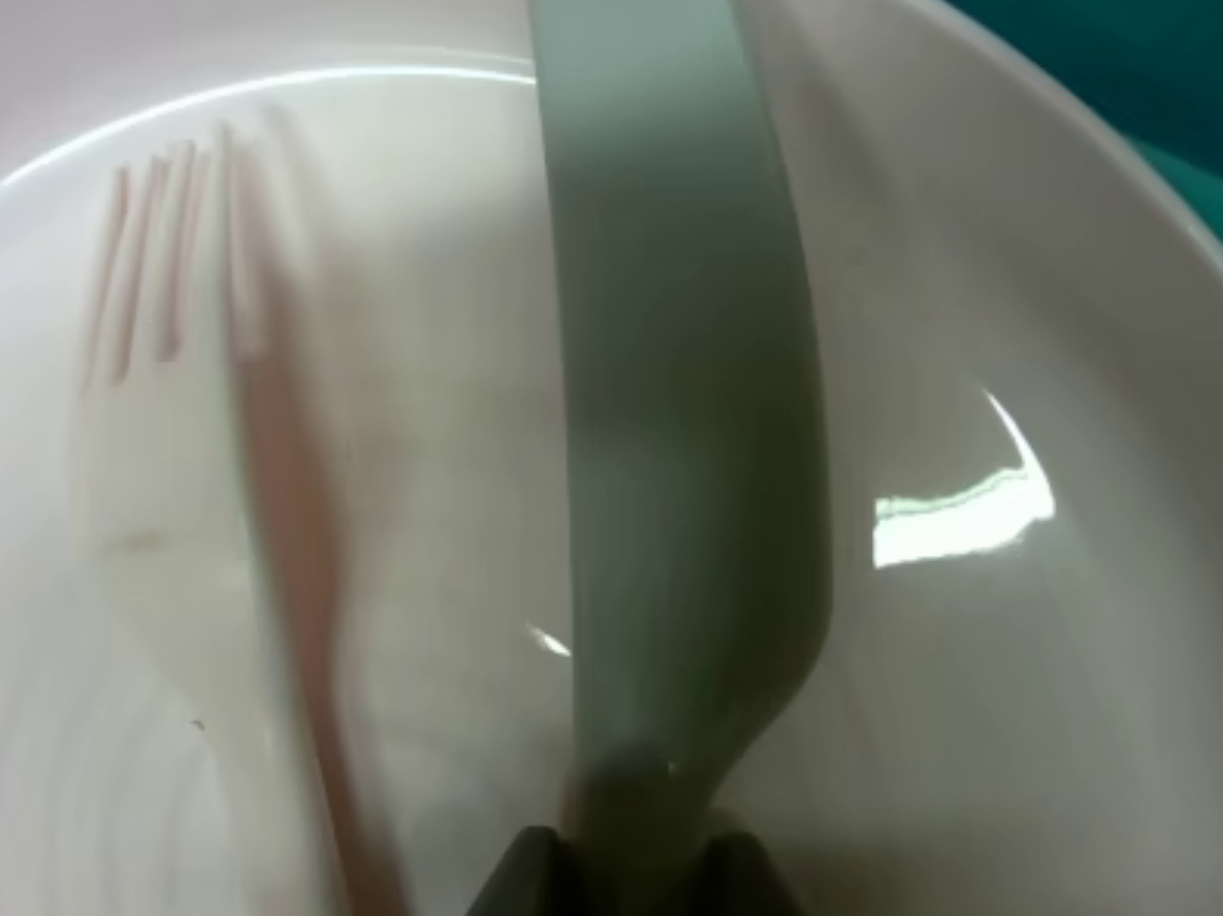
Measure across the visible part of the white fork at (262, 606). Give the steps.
Actual size ≈ 2.2 cm
Edge pixels: (133, 632), (334, 592)
Size in pixels = √((334 - 133)² + (632 - 592)²) = 205 px
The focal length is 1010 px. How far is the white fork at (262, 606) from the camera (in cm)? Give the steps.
Distance from the camera = focal length · actual size / size in pixels = 1010 · 2.2 / 205 = 10.8 cm
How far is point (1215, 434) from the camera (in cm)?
8.0
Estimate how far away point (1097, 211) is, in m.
0.08
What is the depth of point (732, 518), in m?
0.10
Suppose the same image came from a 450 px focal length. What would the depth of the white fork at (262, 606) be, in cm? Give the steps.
Distance from the camera = focal length · actual size / size in pixels = 450 · 2.2 / 205 = 4.8 cm
